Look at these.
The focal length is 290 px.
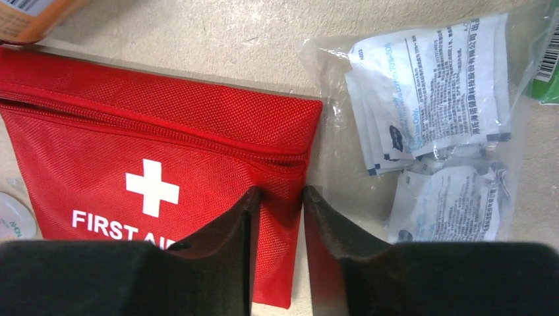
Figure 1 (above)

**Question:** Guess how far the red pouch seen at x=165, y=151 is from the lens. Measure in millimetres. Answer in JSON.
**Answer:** {"value_mm": 150}

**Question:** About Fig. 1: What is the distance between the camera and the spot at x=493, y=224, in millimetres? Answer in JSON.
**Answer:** {"value_mm": 129}

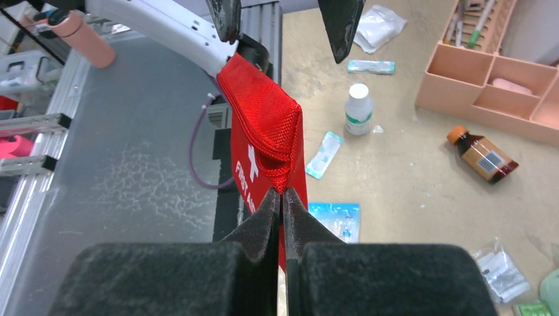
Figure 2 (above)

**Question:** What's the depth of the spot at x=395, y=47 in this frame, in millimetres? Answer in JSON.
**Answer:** {"value_mm": 572}

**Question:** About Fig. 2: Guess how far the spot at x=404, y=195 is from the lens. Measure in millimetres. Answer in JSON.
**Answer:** {"value_mm": 457}

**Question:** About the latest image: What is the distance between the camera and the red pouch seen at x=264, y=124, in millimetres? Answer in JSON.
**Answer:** {"value_mm": 135}

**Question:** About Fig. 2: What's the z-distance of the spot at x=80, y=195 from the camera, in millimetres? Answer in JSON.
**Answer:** {"value_mm": 581}

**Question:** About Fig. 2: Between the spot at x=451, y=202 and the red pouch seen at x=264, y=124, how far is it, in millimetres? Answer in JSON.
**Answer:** {"value_mm": 411}

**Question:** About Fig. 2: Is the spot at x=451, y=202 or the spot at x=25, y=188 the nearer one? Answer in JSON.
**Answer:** {"value": "spot at x=451, y=202"}

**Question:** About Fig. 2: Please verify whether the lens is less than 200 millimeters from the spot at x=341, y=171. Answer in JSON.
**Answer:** {"value": false}

